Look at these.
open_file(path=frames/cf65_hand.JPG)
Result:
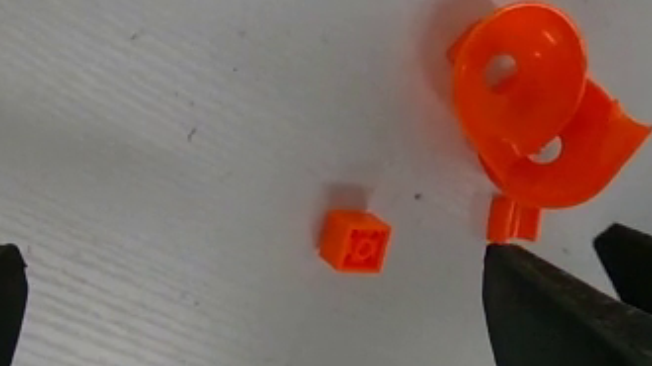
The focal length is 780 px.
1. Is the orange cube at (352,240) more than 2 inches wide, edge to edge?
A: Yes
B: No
B
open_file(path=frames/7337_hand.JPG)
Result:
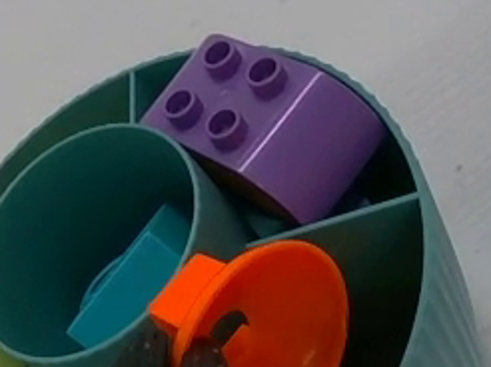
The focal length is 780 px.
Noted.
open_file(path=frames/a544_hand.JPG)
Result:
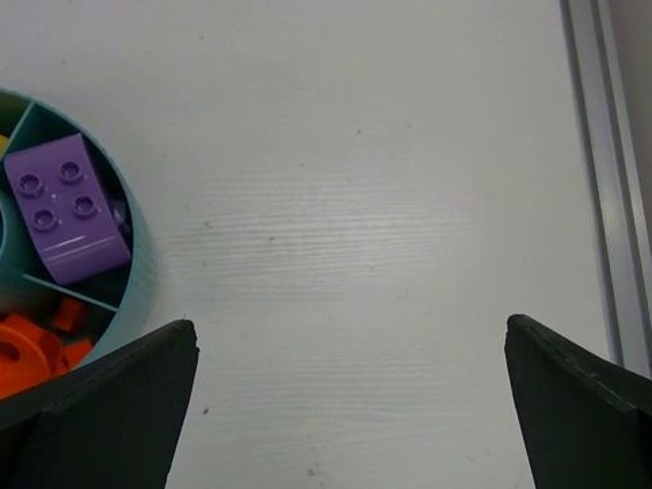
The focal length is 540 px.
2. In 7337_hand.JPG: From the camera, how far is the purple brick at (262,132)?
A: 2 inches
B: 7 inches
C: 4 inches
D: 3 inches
B
